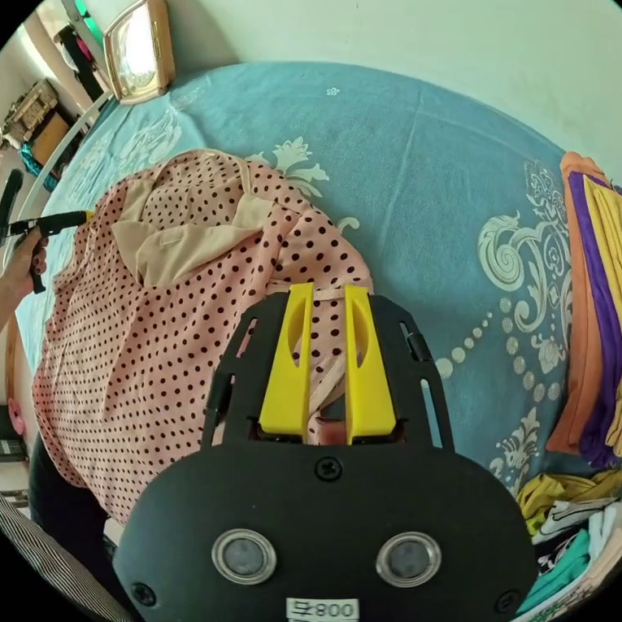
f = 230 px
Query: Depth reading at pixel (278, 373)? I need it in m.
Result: 0.08 metres
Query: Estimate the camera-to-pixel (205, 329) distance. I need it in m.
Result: 0.22 metres
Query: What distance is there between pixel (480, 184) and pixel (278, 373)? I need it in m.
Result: 0.32 metres
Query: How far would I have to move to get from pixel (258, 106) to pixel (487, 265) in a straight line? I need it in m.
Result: 0.43 metres
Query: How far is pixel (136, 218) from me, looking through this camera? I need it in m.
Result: 0.27 metres
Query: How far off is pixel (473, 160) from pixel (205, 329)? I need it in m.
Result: 0.40 metres
